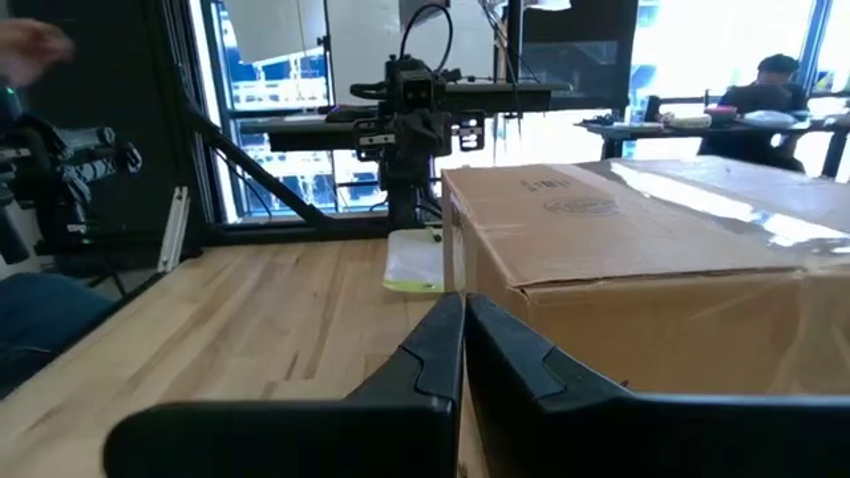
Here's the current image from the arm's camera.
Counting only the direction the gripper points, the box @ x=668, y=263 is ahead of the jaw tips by 3 in.
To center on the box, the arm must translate right.
